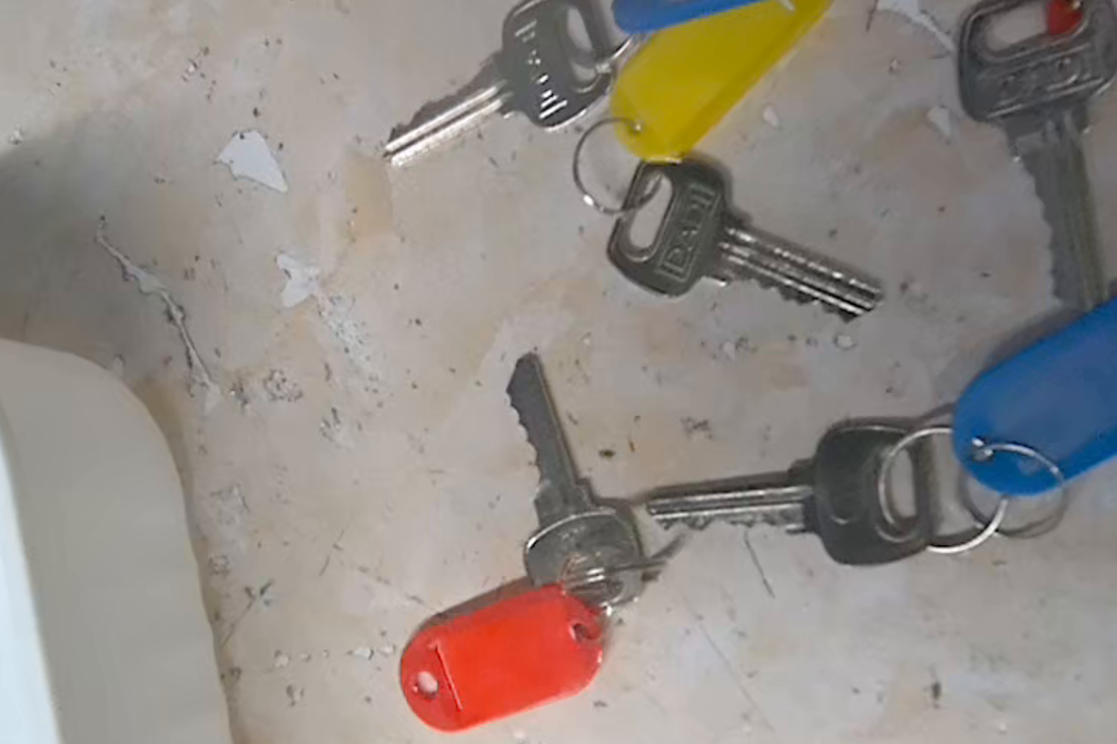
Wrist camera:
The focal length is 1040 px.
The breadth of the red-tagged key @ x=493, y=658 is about 0.024 meters.
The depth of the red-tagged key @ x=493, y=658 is 0.220 meters.
